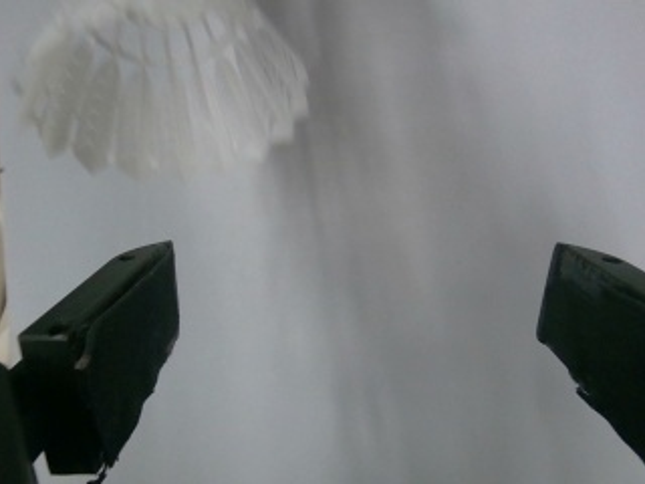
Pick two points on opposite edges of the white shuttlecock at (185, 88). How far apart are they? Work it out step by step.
Actual span ~ 14.7 cm
Edges: (21, 88), (305, 88)
Apparent span = 305 - 21 = 284 px
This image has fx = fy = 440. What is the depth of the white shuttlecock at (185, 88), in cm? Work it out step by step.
Depth = focal length * actual span / apparent span = 440 * 14.7 / 284 = 22.8 cm
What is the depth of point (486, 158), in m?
0.207
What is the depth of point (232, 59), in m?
0.220
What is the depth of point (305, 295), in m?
0.203
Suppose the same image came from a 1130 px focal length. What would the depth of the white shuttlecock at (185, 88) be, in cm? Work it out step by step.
Depth = focal length * actual span / apparent span = 1130 * 14.7 / 284 = 58.5 cm
